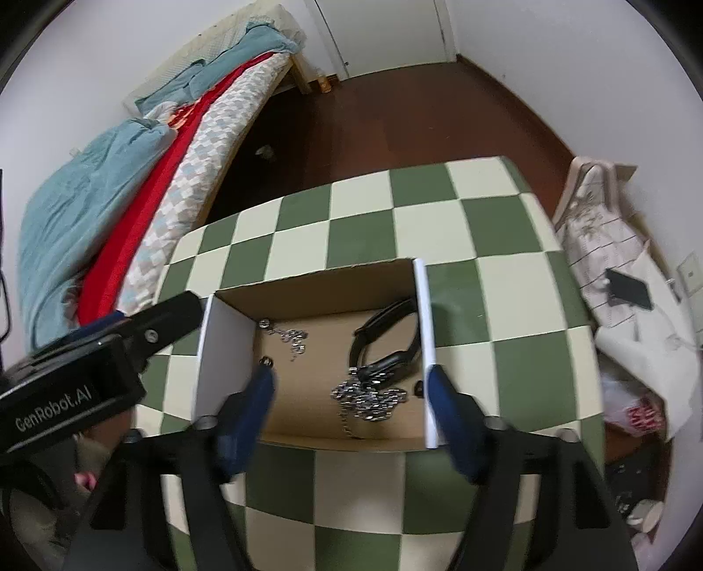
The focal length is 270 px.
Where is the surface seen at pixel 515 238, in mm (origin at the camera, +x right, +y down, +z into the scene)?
(164, -60, 229)

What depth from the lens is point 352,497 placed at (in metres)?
0.178

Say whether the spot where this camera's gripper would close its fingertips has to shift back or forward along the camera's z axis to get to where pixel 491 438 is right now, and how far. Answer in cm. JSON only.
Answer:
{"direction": "back", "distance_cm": 6.2}

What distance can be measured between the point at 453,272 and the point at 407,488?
190 millimetres

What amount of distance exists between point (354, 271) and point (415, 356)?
0.086 m

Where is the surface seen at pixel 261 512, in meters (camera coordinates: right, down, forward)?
(-0.084, 0.204, 0.188)

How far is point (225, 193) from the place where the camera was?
49.16 inches

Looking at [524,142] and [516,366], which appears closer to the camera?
[516,366]

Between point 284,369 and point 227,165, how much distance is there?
68.0 centimetres

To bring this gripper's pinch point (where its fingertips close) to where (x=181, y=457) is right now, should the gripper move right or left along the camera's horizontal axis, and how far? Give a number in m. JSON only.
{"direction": "left", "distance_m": 0.049}

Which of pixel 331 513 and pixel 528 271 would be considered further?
pixel 528 271

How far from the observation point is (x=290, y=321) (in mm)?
264

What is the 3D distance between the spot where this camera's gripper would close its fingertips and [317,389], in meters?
0.111

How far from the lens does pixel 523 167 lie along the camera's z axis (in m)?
0.784

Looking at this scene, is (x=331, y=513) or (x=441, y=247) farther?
(x=441, y=247)

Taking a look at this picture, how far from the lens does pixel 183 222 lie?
19.24 inches

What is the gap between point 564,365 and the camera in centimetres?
16.8

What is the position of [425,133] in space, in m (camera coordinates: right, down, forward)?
(0.335, -0.725, 0.999)

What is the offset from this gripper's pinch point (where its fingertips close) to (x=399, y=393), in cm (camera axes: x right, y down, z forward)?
(3.8, 3.8, 7.4)

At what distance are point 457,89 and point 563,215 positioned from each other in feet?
4.046

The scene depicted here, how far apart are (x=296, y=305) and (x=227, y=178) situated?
1.437 metres

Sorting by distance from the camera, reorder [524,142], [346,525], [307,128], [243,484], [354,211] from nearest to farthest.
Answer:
[346,525] → [243,484] → [354,211] → [524,142] → [307,128]

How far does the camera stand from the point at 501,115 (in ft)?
3.094

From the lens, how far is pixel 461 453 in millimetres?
73

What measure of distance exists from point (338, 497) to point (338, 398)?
0.089 meters

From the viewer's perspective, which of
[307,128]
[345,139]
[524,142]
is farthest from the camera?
[307,128]

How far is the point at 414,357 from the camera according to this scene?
0.195 metres
